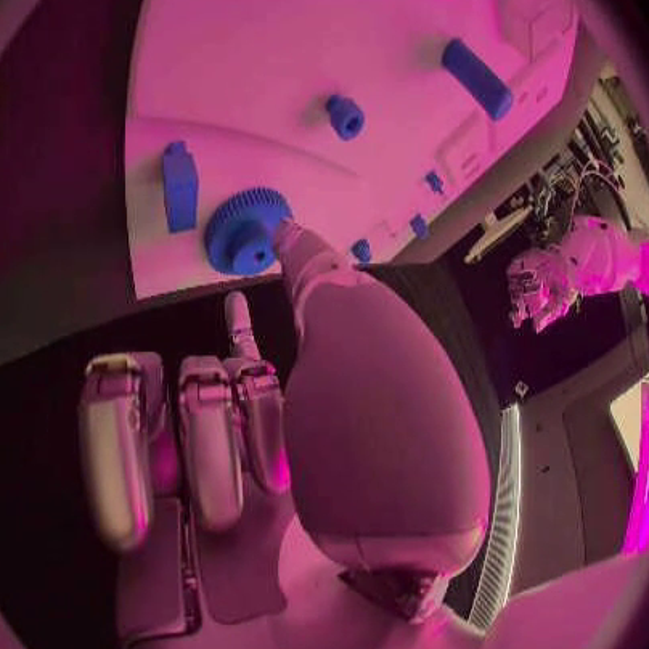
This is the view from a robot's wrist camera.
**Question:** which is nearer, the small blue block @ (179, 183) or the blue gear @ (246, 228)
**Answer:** the small blue block

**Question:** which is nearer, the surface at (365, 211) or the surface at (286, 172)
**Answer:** the surface at (286, 172)

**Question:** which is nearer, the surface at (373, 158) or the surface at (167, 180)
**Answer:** the surface at (167, 180)

